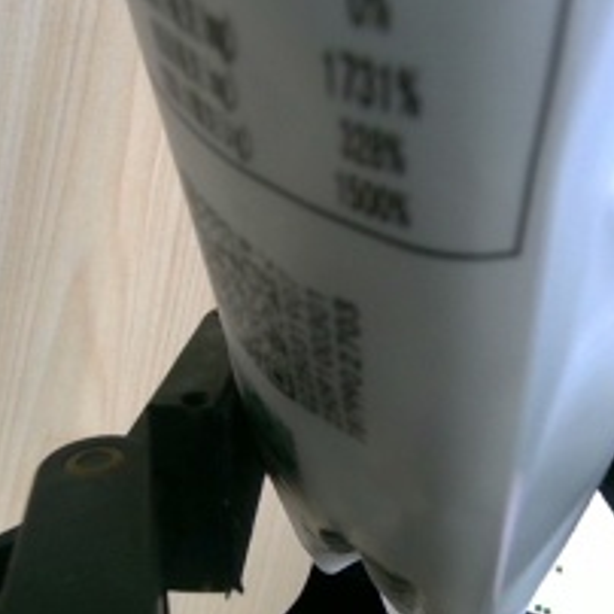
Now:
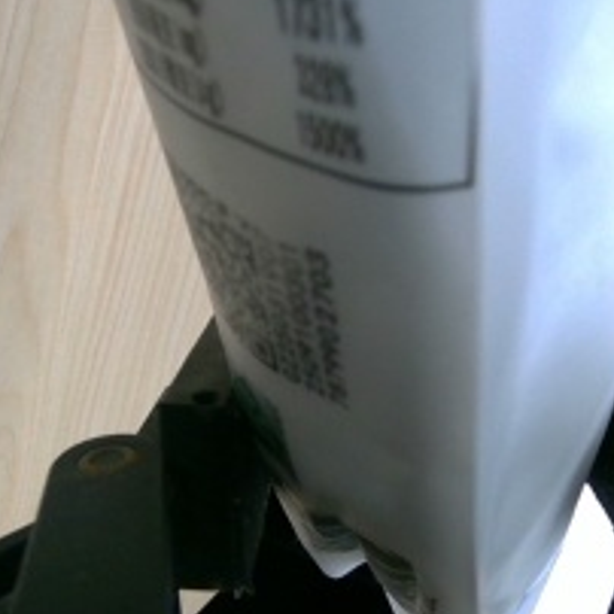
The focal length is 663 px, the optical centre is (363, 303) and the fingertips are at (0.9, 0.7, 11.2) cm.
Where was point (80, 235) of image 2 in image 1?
[138, 274]
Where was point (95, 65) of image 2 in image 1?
[146, 107]
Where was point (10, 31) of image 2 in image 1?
[68, 83]
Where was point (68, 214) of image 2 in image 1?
[126, 254]
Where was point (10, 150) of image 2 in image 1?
[71, 197]
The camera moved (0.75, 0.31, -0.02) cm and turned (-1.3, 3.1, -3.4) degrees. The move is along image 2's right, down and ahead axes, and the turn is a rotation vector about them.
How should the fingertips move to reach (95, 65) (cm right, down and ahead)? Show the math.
Same point in image 1: (146, 107)
Lens distortion: small
Without the rotation = (146, 107) rotated by (1.3, -3.1, 3.4) degrees = (117, 73)
Shift in x = 117 − 95 = 22 px
Pixels from centre = 117 − 363 = -246 px
Depth = (focal length × move right − pixels from centre × move ahead) / shift = (663 × 0.75 − (-246) × (-0.02)) / 22 = (497.25 − 4.92) / 22 = 492.33 / 22 = 22.4 cm
Right of the camera = (x − centre x) × depth / focal length = (95 − 363) × 22.4 / 663 = -9.1 cm
Down from the camera = (y − centre y) × depth / focal length = (65 − 303) × 22.4 / 663 = -8.0 cm
Offset = (right, down, depth) − fingertips = (-9.1, -8.0, 22.4) − (0.9, 0.7, 11.2) = (-10.0, -8.7, 11.2) cm
If I closed now, would that point be between the fingertips? no
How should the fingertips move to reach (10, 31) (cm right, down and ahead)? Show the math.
Same point in image 1: (68, 83)
Lens distortion: small
Without the rotation = (68, 83) rotated by (1.3, -3.1, 3.4) degrees = (36, 41)
Shift in x = 36 − 10 = 26 px
Pixels from centre = 36 − 363 = -327 px
Depth = (focal length × move right − pixels from centre × move ahead) / shift = (663 × 0.75 − (-327) × (-0.02)) / 26 = (497.25 − 6.54) / 26 = 490.71 / 26 = 18.9 cm
Right of the camera = (x − centre x) × depth / focal length = (10 − 363) × 18.9 / 663 = -10.1 cm
Down from the camera = (y − centre y) × depth / focal length = (31 − 303) × 18.9 / 663 = -7.8 cm
Offset = (right, down, depth) − fingertips = (-10.1, -7.8, 18.9) − (0.9, 0.7, 11.2) = (-11.0, -8.5, 7.7) cm
If I closed now, would that point be between the fingertips? no
